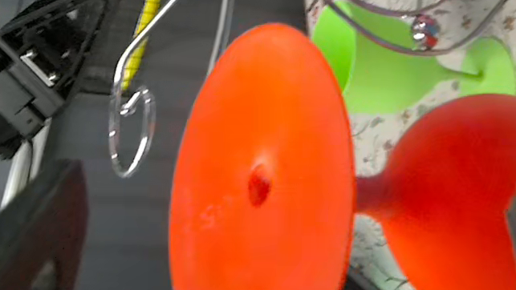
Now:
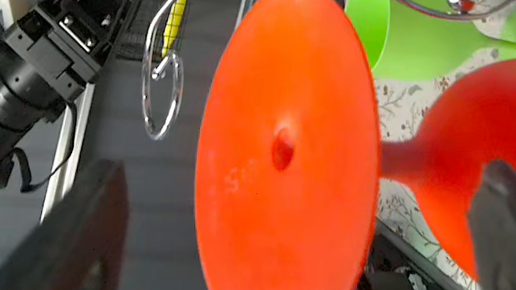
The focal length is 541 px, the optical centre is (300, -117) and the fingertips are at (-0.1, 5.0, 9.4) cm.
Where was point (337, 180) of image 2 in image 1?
[313, 215]
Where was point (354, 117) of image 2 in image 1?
[330, 153]
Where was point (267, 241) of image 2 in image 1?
[242, 277]
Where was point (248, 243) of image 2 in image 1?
[223, 280]
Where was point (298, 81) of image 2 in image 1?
[275, 118]
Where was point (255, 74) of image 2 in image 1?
[232, 112]
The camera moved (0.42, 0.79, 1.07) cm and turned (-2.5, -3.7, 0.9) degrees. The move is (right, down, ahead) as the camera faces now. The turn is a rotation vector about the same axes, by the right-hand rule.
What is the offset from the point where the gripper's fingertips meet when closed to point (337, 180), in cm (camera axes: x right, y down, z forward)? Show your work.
In image 1: (313, 215)
Lens distortion: small
Corrected for the turn = (313, 215) rotated by (2.5, 3.7, -0.9) degrees = (352, 184)
Disparity in x = 352 − 337 = 15 px
Pixels from centre = 352 − 300 = 52 px
Depth = (focal length × move right − pixels from centre × move ahead) / disparity = (541 × 0.42 − 52 × 1.07) / 15 = (227.22 − 55.64) / 15 = 171.58 / 15 = 11.4 cm
Right of the camera ≈ 0.8 cm
Down from the camera ≈ 5.9 cm
From the fingertips = (right, down, depth) − fingertips = (0.8, 5.9, 11.4) − (-0.1, 5.0, 9.4) = (0.9, 0.9, 2.0) cm
Would the fingertips close on that exact spot? maybe
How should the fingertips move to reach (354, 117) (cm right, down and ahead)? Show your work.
In image 1: (330, 153)
Lens distortion: small, but non-square pixels can throw off triangulation
Estimated depth ≈ 11.4 cm
Right of the camera ≈ 1.1 cm
Down from the camera ≈ 4.6 cm
From the fingertips = (right, down, depth) − fingertips = (1.1, 4.6, 11.4) − (-0.1, 5.0, 9.4) = (1.2, -0.4, 2.0) cm
Would the fingertips close on that exact spot? no
